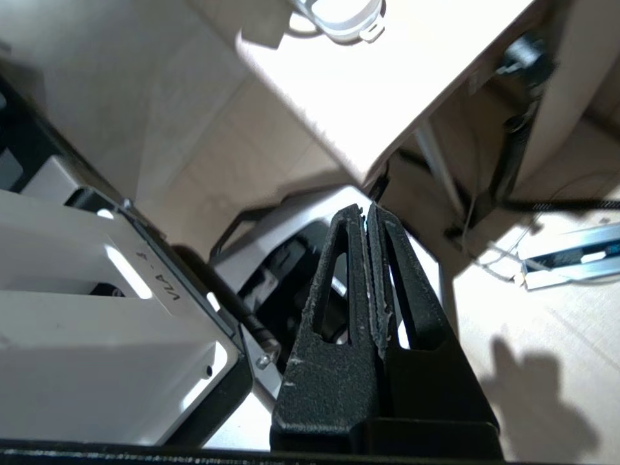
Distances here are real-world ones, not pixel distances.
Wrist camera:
**What distance separates point <520, 410> from point <261, 295>?**
~61.9 centimeters

**Any idea how far point <531, 220> is from point <481, 33>?**
~73.6 centimeters

**Need to know if point <234, 65> is further from the camera than point <531, 220>. Write 1 for yes and 0 for no.**
1

**From this vantage point, how far off is point <261, 295>?**
~91.2 centimeters

**Which is nearer in depth, point <481, 33> or point <261, 245>?**
Point <481, 33>

**Please compute the straight-line distance between point <205, 46> and point <261, 245>.**
~86.8 centimeters

